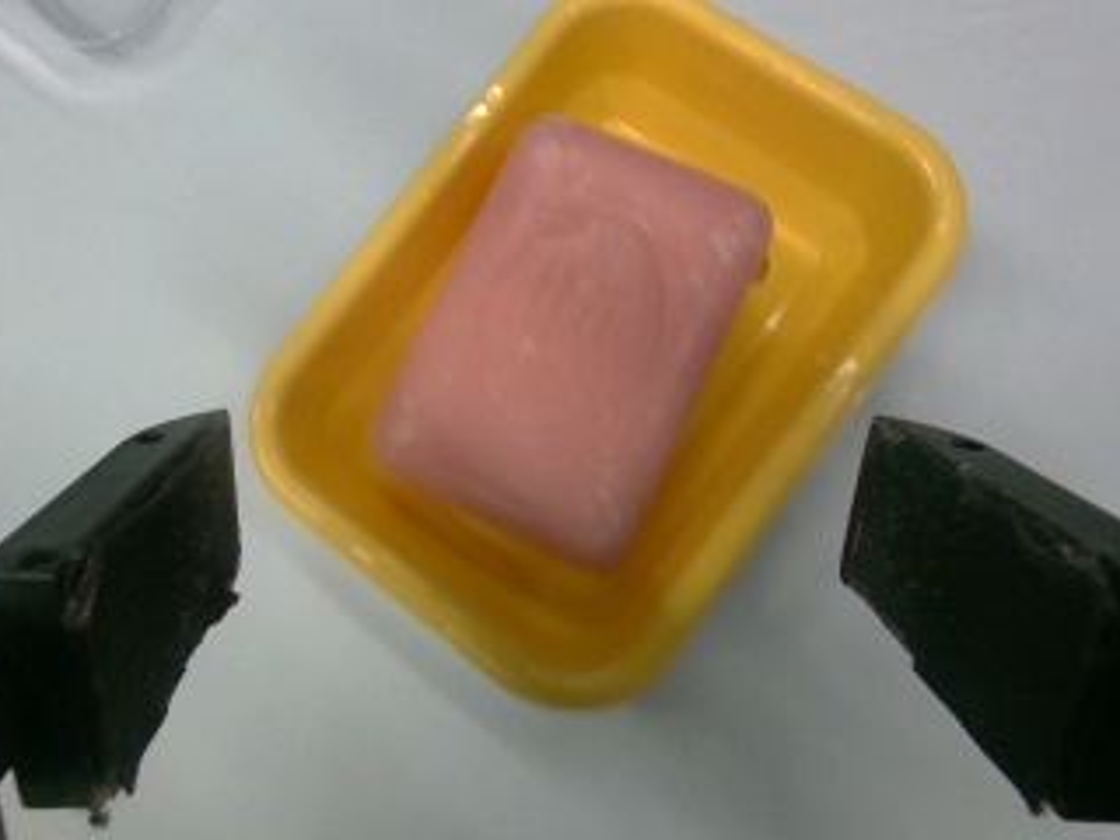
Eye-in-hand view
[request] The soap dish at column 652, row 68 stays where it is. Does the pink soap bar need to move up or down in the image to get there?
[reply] up
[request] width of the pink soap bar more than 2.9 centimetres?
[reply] Yes
